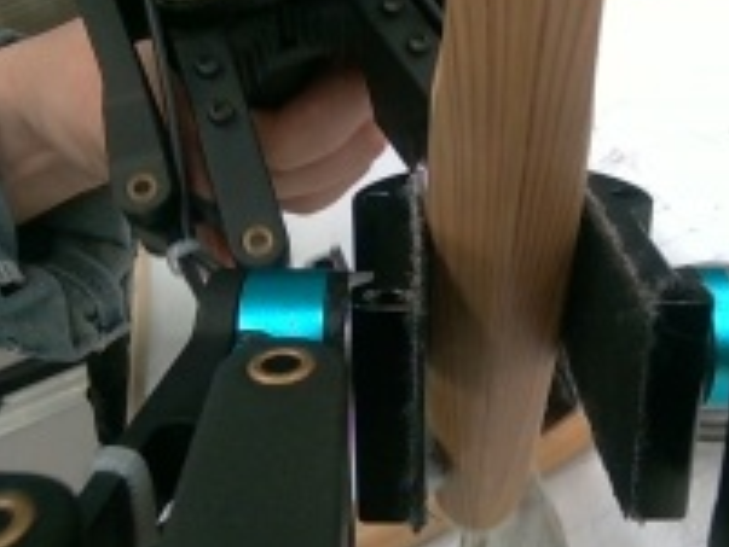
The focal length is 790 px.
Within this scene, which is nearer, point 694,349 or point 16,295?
point 694,349

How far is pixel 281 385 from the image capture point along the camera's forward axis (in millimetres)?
68

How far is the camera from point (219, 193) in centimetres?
13.9

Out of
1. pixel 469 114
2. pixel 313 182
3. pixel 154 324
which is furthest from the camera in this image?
pixel 154 324

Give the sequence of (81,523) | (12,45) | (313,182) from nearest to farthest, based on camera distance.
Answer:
1. (81,523)
2. (313,182)
3. (12,45)

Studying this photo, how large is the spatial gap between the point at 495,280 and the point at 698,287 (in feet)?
0.07

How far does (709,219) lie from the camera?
31.5 cm

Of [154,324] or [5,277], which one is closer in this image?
[5,277]

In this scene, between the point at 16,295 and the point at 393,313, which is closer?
the point at 393,313

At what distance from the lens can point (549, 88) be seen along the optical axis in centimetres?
7.6

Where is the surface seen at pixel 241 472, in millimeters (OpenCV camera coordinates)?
(-9, 14, 59)

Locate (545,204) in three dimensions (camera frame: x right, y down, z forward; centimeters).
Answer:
(2.0, -0.7, 8.4)

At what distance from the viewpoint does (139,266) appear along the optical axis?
1.454 feet

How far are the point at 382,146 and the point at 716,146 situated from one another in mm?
208

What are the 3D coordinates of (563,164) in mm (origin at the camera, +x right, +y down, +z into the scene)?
(21, -12, 82)

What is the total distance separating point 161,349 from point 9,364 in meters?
1.36

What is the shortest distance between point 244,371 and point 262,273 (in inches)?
0.78

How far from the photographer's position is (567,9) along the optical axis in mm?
73

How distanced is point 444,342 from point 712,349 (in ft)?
0.10

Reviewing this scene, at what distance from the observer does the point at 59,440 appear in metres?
1.38

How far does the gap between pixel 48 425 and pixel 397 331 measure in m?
1.46

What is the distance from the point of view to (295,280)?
86 millimetres

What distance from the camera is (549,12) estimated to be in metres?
0.07
